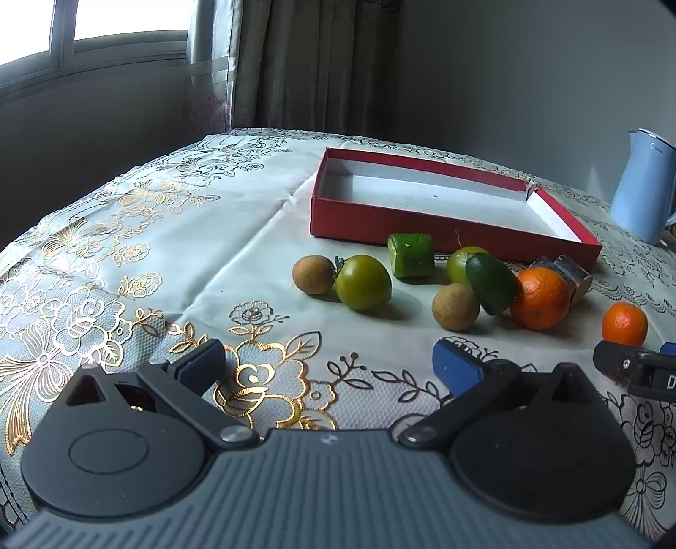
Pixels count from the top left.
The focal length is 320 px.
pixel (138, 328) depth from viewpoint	15.6 cm
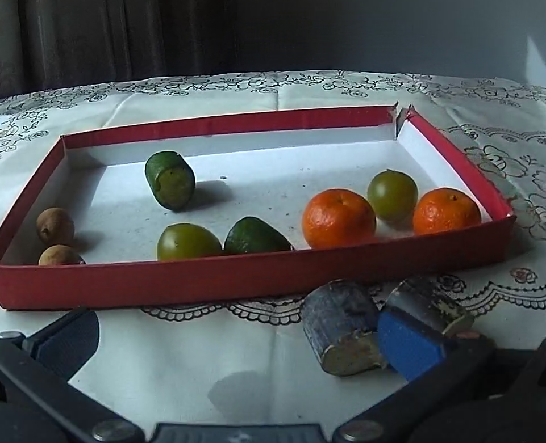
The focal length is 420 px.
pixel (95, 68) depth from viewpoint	80.8 cm
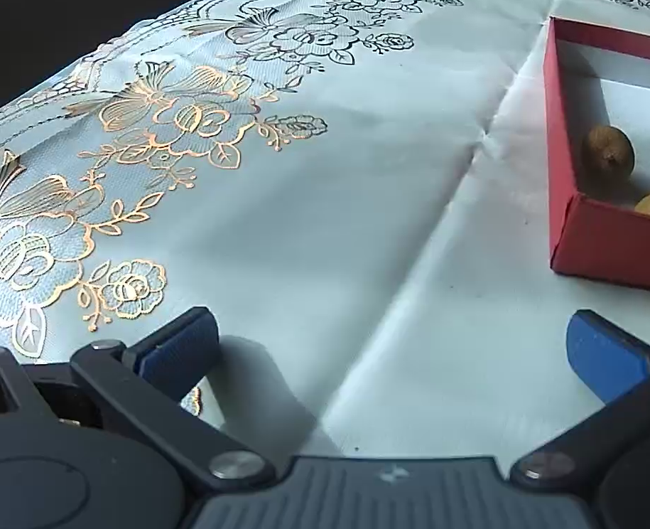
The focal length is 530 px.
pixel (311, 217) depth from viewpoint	20.4 cm
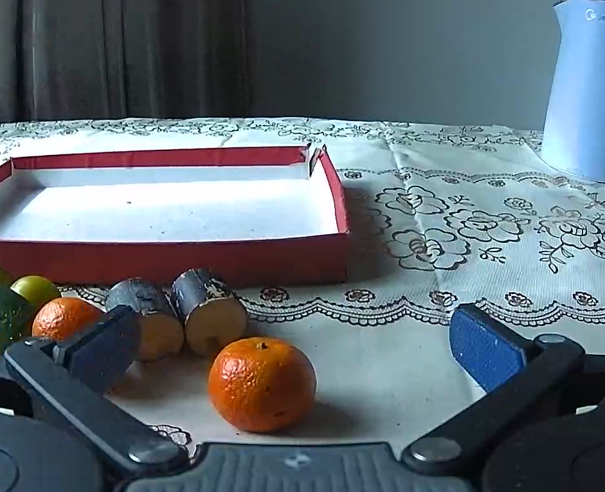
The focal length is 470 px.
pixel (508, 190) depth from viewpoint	46.5 cm
